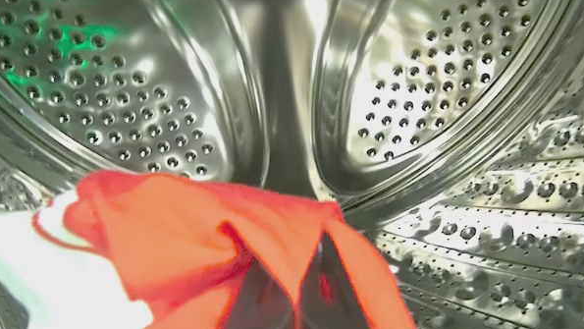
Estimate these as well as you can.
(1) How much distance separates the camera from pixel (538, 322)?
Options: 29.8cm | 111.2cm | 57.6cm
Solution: 29.8cm
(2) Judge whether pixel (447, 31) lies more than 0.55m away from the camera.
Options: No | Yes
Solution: No
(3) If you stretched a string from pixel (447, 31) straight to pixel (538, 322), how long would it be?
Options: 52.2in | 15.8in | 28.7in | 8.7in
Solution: 8.7in
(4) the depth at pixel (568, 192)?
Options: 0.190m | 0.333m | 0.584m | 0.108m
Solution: 0.333m
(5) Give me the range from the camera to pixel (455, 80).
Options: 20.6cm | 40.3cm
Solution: 40.3cm
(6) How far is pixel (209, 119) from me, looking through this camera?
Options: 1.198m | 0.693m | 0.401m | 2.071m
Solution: 0.401m
